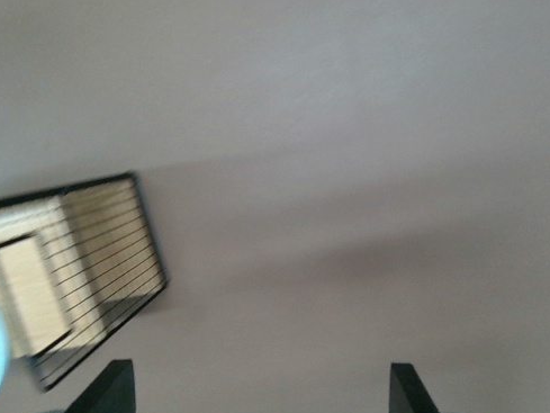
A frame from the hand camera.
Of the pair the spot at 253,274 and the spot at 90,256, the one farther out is the spot at 253,274.
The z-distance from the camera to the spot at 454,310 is 53cm.
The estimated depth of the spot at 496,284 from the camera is 51cm.
